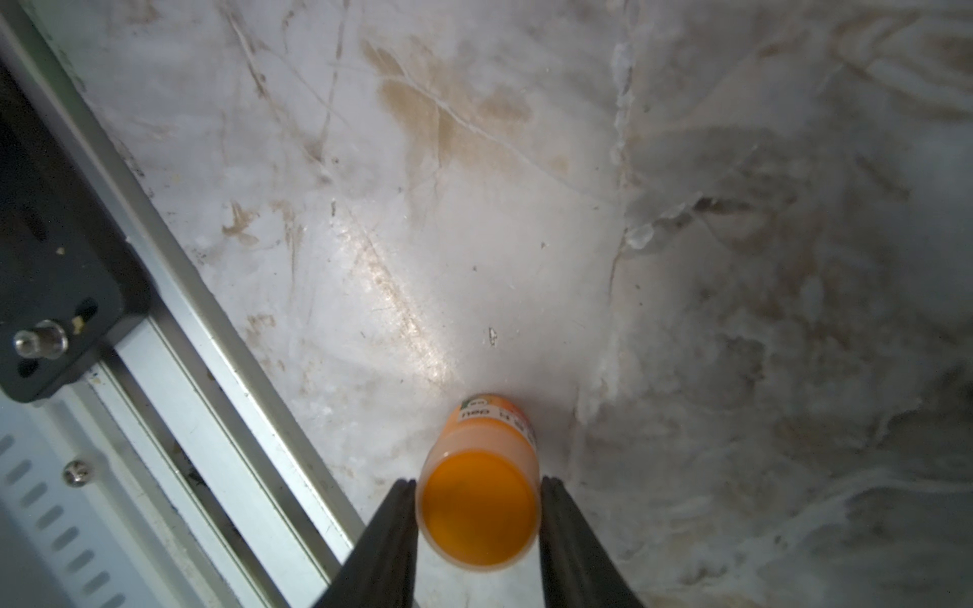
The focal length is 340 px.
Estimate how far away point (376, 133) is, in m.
0.115
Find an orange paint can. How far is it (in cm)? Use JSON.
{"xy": [478, 490], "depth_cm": 8.2}
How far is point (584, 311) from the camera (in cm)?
11.3
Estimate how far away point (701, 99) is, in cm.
10.2
